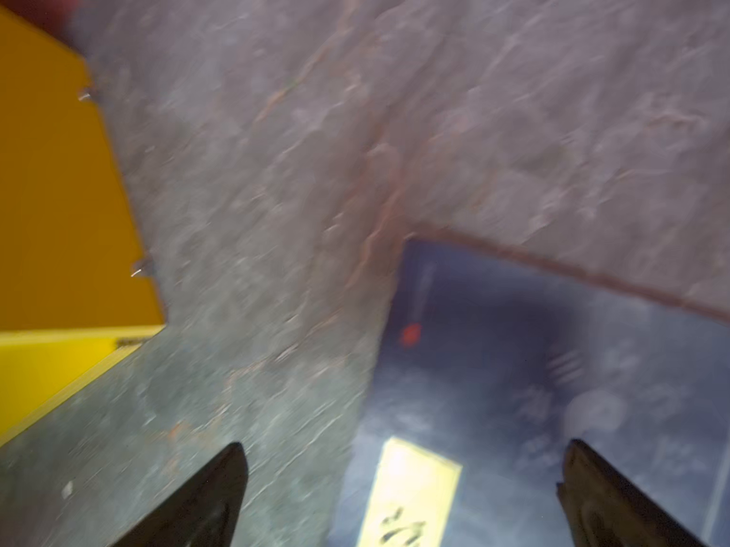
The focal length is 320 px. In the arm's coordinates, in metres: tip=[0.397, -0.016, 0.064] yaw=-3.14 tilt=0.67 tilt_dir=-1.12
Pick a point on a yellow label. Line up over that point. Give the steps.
Yellow label: at (416, 479)
Going straight down, the gripper lands at: (426, 425)
Offset right in the picture ≈ -0.004 m
Offset up in the picture ≈ -0.020 m
Picture right, in the arm's axes = (cos(yaw), sin(yaw)) = (cos(-3.14), sin(-3.14)) = (-1.000, -0.002)
Picture up, in the arm's axes = (-sin(yaw), cos(yaw)) = (0.002, -1.000)
Move = offset right × picture right + offset up × picture up = -0.004 × (-1.000, -0.002) + (-0.020) × (0.002, -1.000) = (0.004, 0.020) m
New position = tip + move = (0.397, -0.016) + (0.004, 0.020) = (0.401, 0.004) m
Length of the move = √(0.004² + 0.020²) = 0.02040 m
Lined up before the move (within 0.02 m)? 0.02040 ≥ 0.02, so no
